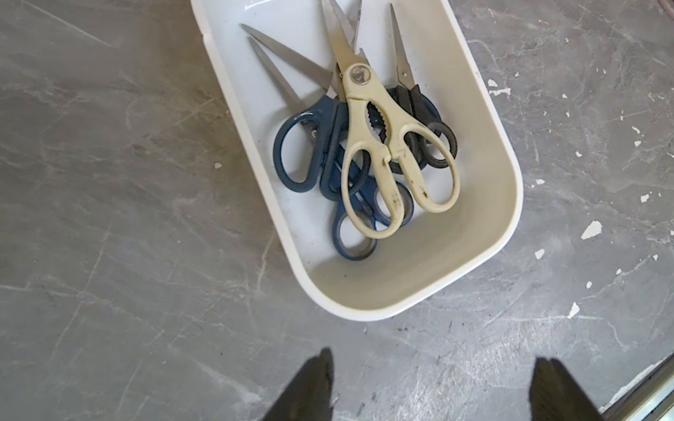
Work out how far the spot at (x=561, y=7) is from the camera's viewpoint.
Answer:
36.6 centimetres
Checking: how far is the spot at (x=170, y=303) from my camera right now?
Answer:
29.3 centimetres
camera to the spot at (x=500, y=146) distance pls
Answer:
27.1 centimetres
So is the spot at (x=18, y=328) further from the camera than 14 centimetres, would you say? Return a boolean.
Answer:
True
